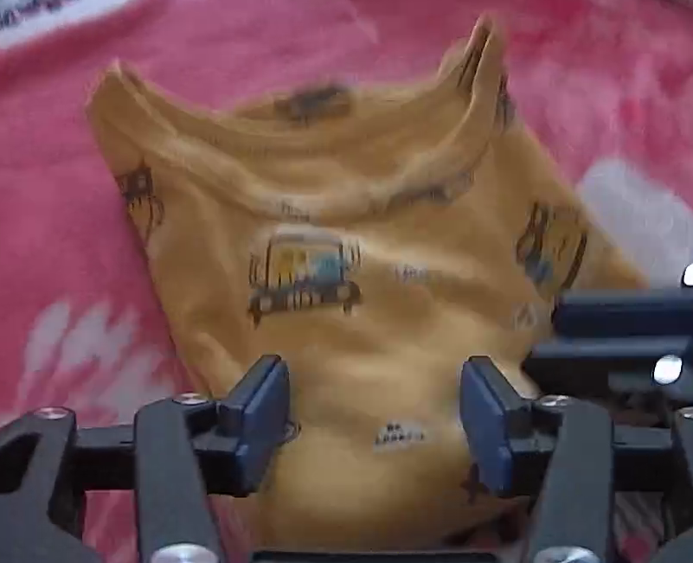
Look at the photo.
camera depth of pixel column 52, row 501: 7cm.
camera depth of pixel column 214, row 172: 19cm.
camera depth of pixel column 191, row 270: 18cm.
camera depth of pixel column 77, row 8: 33cm.
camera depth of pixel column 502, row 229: 19cm.
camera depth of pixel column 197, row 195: 18cm.
